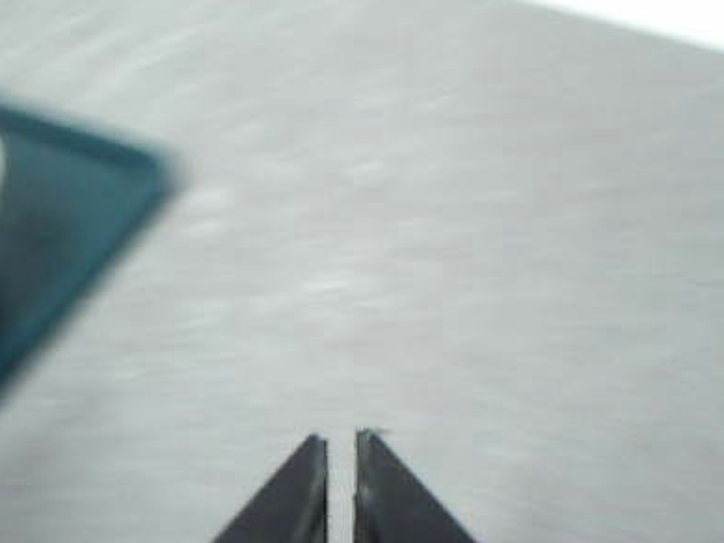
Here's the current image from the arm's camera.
viewer distance to the tray seen at (10, 302) (centimeters)	35
pixel (520, 51) farther than pixel (496, 434) by (centimeters)	26
how much farther pixel (185, 158) is than pixel (613, 512) (centimeters)	12
pixel (121, 69) vs pixel (19, 318) depth delta (centimeters)	16
